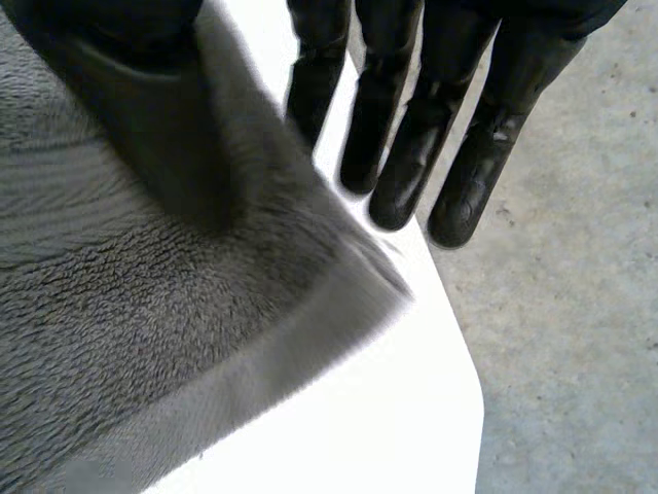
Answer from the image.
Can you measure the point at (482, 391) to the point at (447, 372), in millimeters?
My estimate is 156 mm.
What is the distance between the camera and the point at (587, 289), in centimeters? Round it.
49 cm.
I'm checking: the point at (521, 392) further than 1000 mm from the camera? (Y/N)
N
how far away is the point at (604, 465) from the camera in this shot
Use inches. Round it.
Roughly 21 in from the viewpoint.
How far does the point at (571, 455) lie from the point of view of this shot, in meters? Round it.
Somewhere near 0.54 m.
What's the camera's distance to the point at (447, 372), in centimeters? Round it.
46 cm from the camera.
